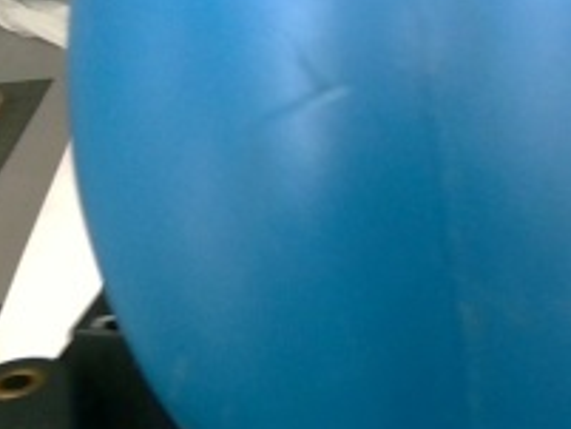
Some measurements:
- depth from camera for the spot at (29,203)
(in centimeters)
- Around 135.4 centimeters
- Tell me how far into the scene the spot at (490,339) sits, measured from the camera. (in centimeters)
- Around 4.8 centimeters
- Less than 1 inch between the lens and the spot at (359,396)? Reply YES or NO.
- NO
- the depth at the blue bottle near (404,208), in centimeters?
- Around 4.6 centimeters
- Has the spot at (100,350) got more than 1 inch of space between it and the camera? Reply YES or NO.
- YES
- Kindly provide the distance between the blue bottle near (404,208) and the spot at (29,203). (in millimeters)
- Around 1423 millimeters
